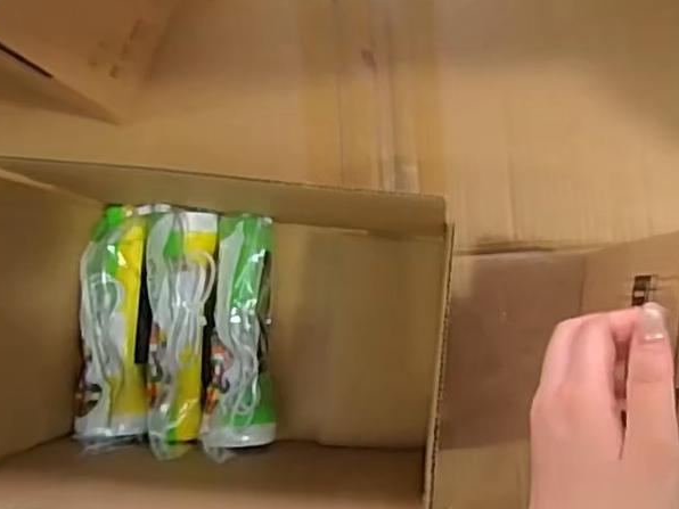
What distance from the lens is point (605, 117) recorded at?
1.806ft

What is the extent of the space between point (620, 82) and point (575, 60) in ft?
0.140

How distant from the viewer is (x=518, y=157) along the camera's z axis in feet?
1.821

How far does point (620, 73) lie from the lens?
1.793 feet

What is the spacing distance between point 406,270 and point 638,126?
0.771 ft

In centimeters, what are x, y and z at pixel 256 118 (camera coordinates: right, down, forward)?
(-6.7, -11.4, 58.3)

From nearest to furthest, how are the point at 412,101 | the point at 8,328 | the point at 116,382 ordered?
the point at 8,328 < the point at 116,382 < the point at 412,101

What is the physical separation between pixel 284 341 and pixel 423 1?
306 millimetres

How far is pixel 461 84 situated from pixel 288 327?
0.807 feet

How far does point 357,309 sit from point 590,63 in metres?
0.287

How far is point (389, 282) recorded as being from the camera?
1.794ft

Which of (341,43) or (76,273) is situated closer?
(76,273)

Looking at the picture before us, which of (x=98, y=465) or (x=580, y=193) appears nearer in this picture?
(x=98, y=465)

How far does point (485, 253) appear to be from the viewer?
55.0 centimetres

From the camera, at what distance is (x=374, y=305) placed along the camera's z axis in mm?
549

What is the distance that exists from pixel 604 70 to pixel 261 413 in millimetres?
393

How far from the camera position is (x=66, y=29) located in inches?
18.82

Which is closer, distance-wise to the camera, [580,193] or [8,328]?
[8,328]

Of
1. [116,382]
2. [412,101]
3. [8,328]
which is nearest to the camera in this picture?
[8,328]

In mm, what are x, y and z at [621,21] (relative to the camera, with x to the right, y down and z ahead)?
(240, -200, 543)

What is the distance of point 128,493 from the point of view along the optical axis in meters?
0.438

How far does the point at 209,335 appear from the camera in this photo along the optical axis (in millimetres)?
534

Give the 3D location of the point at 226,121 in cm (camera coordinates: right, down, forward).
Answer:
(-9.2, -11.2, 58.3)
